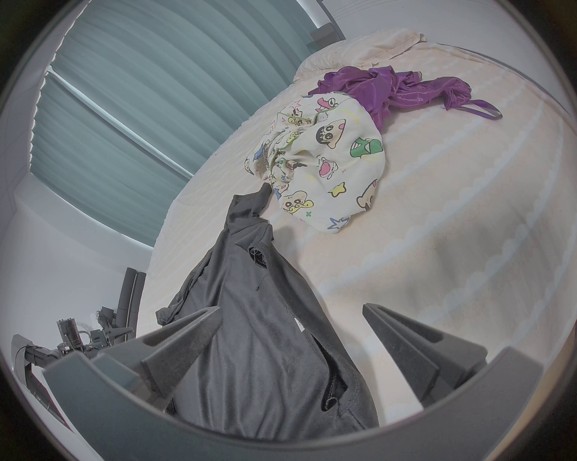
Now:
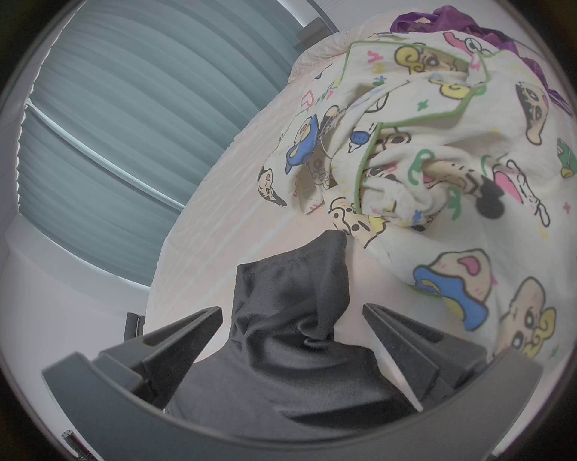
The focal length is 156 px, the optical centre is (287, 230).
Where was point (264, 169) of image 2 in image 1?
[247, 158]
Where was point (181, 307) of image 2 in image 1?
[191, 236]
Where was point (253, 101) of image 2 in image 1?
[262, 90]
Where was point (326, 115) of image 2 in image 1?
[265, 143]
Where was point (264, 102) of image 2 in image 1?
[272, 91]
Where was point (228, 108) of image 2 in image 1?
[240, 93]
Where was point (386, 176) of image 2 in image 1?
[277, 165]
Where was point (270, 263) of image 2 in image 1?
[244, 197]
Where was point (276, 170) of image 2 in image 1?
[250, 160]
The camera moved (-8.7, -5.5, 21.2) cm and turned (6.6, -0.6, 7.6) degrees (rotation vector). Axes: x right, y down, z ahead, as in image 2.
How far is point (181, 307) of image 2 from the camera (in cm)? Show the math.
In image 1: (191, 236)
Lens distortion: too large to triangulate
Estimated depth ~ 30.4 cm
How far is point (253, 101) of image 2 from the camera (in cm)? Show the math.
In image 1: (262, 90)
Lens distortion: too large to triangulate
Estimated depth ~ 94.7 cm
